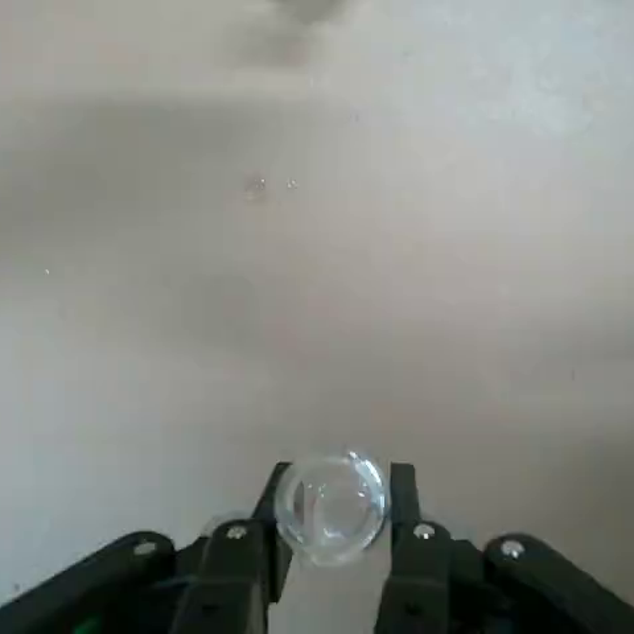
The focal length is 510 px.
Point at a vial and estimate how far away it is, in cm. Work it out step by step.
Position in the image: (332, 501)
Endpoints: (322, 456), (340, 564)
Apparent size = √((340 - 322)² + (564 - 456)²) = 109 px
Actual size ≈ 2.8 cm
Distance = focal length · actual size / apparent size = 510 · 2.8 / 109 = 13.1 cm
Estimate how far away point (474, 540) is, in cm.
28.8
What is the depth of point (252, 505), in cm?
29.2
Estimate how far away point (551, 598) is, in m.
0.09
